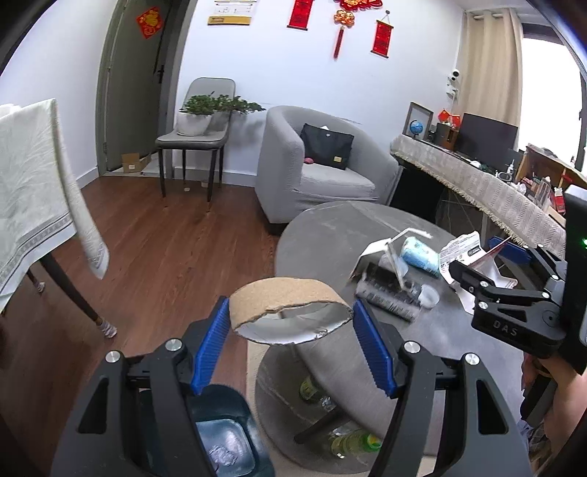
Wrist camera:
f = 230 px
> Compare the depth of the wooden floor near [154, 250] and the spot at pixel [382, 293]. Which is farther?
wooden floor near [154, 250]
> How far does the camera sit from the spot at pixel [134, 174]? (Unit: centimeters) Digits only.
161.7
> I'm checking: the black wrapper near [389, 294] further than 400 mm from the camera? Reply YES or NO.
NO.
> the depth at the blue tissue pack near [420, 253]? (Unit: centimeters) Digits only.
28.9
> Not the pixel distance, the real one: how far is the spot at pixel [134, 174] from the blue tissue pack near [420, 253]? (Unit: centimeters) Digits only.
218.8
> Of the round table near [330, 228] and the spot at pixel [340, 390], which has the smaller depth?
spot at pixel [340, 390]
